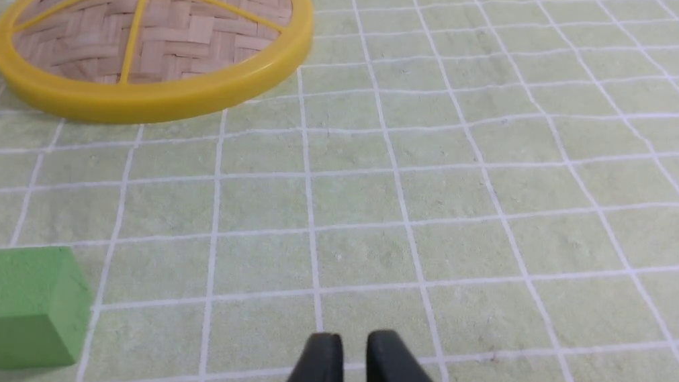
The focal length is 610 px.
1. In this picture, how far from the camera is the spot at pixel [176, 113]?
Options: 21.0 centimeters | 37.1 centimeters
37.1 centimeters
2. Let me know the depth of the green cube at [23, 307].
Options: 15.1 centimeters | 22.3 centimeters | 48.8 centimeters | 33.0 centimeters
22.3 centimeters
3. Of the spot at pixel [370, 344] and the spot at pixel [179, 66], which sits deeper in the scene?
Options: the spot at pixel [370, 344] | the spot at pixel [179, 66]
the spot at pixel [179, 66]
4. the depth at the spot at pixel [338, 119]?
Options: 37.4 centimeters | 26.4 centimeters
37.4 centimeters
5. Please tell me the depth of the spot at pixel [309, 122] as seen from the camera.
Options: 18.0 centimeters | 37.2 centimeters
37.2 centimeters
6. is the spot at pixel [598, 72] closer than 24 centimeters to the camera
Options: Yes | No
No
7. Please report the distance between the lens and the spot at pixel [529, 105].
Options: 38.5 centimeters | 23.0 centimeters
38.5 centimeters
